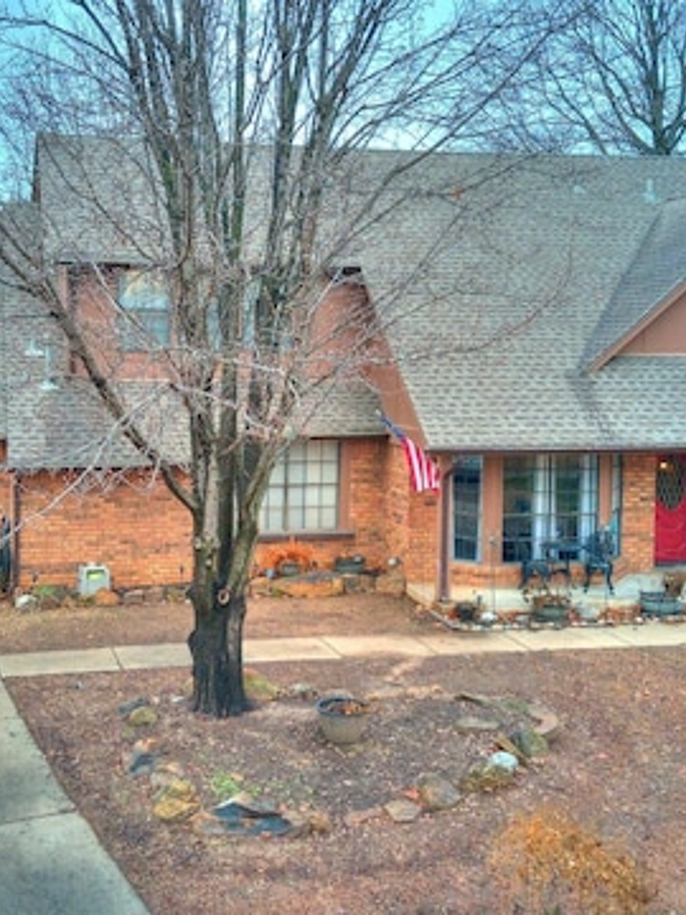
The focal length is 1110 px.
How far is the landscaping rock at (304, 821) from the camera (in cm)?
736.7
